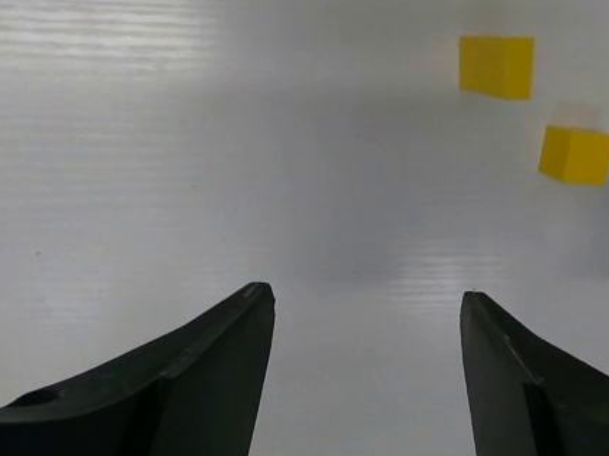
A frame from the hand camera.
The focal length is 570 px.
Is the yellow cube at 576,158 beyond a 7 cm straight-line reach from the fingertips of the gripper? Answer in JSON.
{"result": true}
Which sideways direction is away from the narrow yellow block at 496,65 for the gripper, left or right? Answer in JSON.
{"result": "left"}
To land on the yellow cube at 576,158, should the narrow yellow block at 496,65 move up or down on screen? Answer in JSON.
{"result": "down"}
